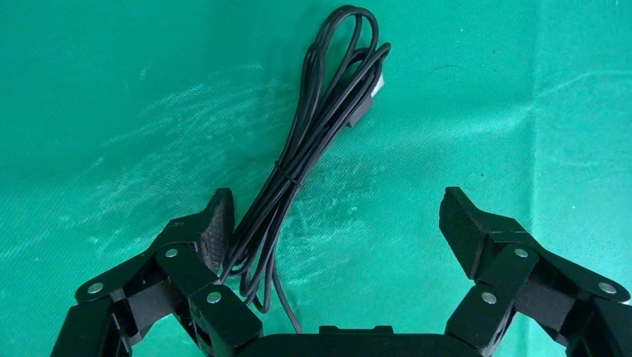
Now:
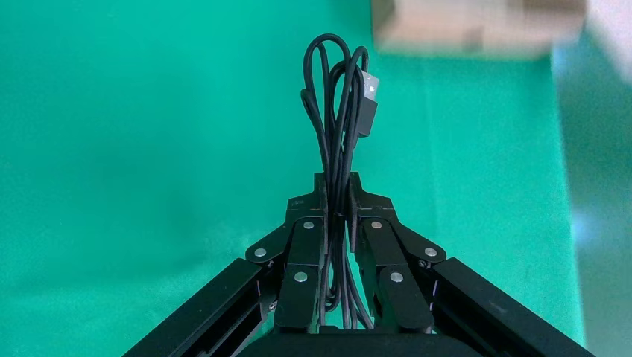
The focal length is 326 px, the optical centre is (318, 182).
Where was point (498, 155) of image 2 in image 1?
out of view
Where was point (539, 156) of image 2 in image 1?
out of view
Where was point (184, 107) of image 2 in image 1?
out of view
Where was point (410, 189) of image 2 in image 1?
[497, 13]
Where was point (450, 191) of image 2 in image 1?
[558, 18]
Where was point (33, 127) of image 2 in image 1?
out of view
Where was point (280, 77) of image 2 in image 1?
out of view
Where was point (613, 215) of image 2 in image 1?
out of view
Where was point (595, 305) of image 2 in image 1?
out of view
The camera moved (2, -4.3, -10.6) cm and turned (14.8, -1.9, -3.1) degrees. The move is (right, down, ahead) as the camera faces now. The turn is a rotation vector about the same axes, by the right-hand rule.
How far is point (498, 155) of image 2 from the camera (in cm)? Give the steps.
Same point in image 1: out of view, so can't triangulate
Depth ~ 30.4 cm
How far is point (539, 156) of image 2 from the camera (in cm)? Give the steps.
Same point in image 1: out of view, so can't triangulate
Depth ~ 31.5 cm
